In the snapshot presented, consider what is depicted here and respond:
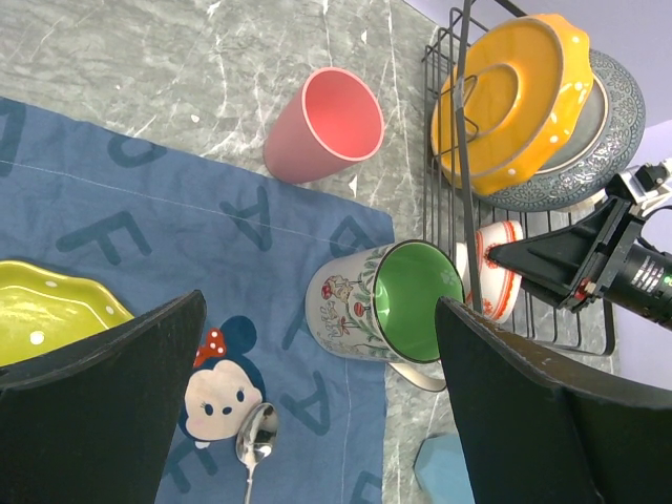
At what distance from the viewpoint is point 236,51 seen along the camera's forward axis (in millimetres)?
402

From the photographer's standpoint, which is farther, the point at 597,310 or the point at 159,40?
the point at 597,310

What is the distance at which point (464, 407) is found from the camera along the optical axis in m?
0.114

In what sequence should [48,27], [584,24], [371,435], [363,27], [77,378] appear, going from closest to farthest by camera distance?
[77,378] < [48,27] < [371,435] < [363,27] < [584,24]

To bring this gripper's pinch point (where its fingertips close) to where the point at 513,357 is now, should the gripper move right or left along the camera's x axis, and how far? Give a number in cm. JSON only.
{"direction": "right", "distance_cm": 4.5}

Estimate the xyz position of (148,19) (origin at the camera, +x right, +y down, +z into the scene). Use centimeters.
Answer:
(-16.4, -20.8, 35.9)

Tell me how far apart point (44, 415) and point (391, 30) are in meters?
0.573

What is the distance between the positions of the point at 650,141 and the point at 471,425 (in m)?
0.933

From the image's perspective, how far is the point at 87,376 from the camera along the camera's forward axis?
3.18 inches

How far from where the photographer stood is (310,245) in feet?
1.339

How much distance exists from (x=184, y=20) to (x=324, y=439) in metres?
0.411

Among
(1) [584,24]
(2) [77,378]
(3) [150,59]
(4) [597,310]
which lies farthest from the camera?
(4) [597,310]

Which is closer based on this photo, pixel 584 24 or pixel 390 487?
pixel 390 487

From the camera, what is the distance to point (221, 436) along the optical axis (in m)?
0.331

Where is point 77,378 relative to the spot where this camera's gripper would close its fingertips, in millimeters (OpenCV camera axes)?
(-43, 6, -72)

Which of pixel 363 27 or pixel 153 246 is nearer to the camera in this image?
pixel 153 246

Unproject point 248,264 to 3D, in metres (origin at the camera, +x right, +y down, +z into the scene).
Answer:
(-0.077, 0.008, 0.369)

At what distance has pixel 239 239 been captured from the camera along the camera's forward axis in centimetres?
36.8

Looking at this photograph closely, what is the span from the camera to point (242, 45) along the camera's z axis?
40.6cm

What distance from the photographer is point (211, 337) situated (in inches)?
13.32

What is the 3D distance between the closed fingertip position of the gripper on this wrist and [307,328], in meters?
0.250

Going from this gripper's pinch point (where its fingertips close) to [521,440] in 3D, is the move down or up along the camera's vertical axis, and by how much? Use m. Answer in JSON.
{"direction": "down", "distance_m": 0.019}

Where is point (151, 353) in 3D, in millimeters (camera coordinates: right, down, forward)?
(-49, 26, 109)

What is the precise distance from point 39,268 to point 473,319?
0.282m

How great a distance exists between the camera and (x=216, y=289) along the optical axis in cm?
34.9

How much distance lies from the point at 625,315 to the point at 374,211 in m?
0.612

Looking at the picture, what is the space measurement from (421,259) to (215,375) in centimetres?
20.1
